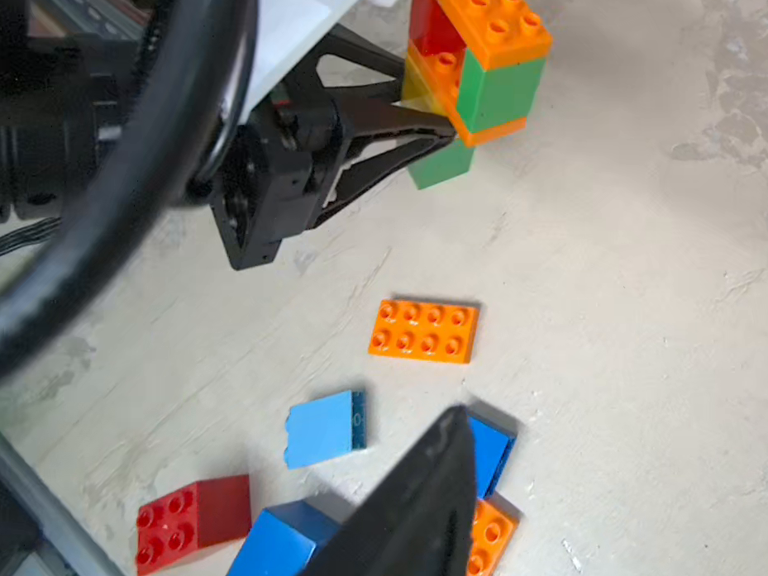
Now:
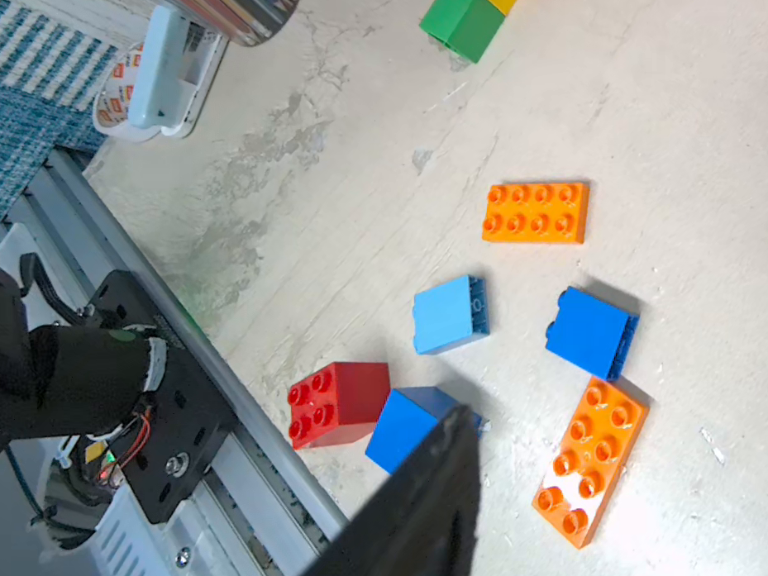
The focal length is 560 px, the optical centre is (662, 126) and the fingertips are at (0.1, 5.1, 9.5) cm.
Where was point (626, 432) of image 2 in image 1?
[497, 546]
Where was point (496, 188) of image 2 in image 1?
[387, 304]
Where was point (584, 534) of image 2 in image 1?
out of view
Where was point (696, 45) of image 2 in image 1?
[588, 189]
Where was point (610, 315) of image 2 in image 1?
[493, 433]
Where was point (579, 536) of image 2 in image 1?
out of view
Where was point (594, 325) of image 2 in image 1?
[484, 441]
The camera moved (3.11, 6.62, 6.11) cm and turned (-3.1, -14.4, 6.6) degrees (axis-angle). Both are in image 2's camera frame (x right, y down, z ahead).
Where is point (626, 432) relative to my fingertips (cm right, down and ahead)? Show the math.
In image 1: (497, 546)
Lens distortion: small, but non-square pixels can throw off triangulation
Depth: about 27.0 cm
Right of the camera: about -1.7 cm
Down from the camera: about 13.8 cm
Offset = (right, down, depth) - fingertips = (-1.7, 13.8, 27.0) - (0.1, 5.1, 9.5) = (-1.8, 8.7, 17.5) cm
Would closing now pinch that exact spot? no
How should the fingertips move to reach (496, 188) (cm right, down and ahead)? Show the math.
In image 1: (387, 304)
Lens distortion: small, but non-square pixels can throw off triangulation
Depth: about 34.0 cm
Right of the camera: about -10.1 cm
Down from the camera: about 3.5 cm
Offset = (right, down, depth) - fingertips = (-10.1, 3.5, 34.0) - (0.1, 5.1, 9.5) = (-10.2, -1.6, 24.5) cm
Would closing now pinch that exact spot? no
